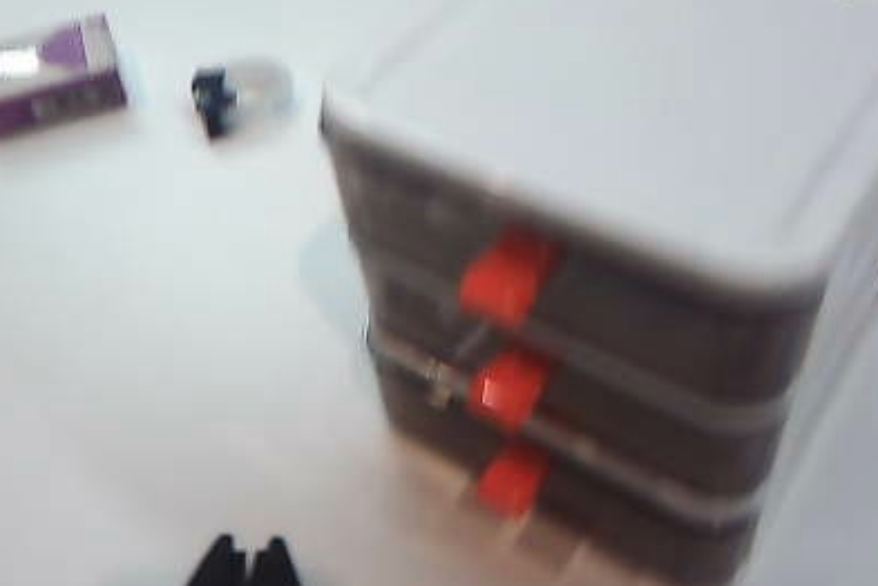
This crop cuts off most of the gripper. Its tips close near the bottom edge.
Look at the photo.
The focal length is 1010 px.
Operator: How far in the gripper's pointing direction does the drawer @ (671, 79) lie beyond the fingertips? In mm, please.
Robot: 169 mm.
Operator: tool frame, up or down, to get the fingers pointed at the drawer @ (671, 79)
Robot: Down.
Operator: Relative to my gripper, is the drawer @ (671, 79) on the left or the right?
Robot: Right.
